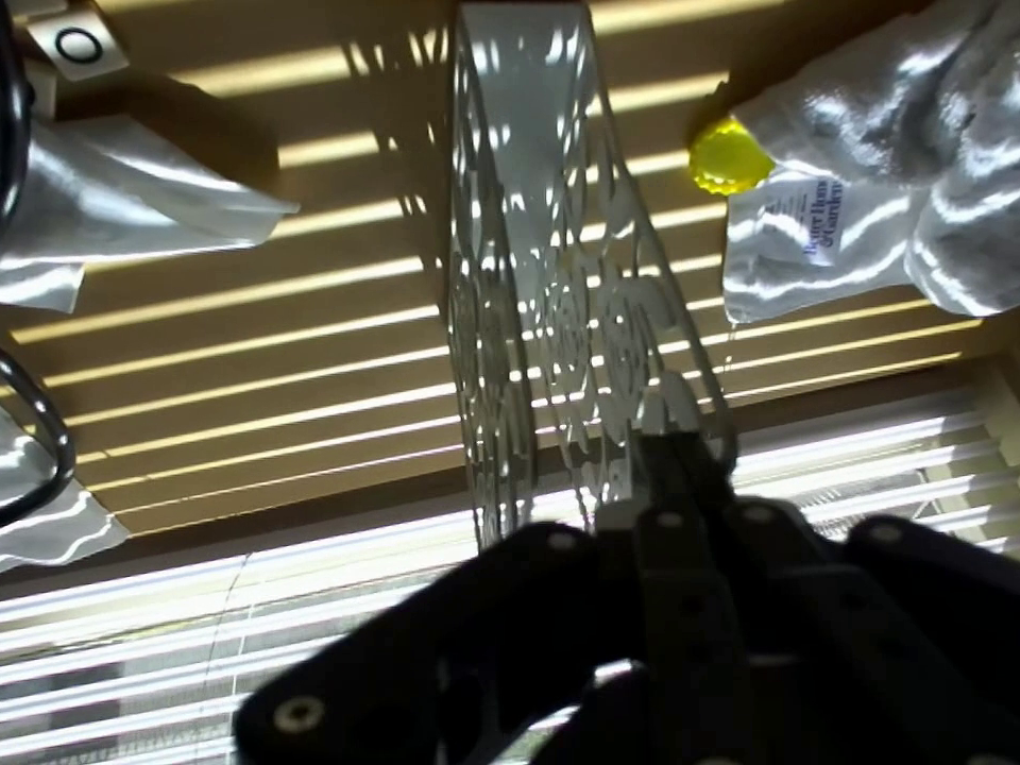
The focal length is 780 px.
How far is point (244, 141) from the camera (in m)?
0.257
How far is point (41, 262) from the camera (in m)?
0.268
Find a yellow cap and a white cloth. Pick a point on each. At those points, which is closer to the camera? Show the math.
Yellow cap: pixel (729, 163), depth ≈ 29.0 cm
White cloth: pixel (1008, 113), depth ≈ 25.6 cm
Depths: 25.6 < 29.0
Answer: white cloth
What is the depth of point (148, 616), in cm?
47.1
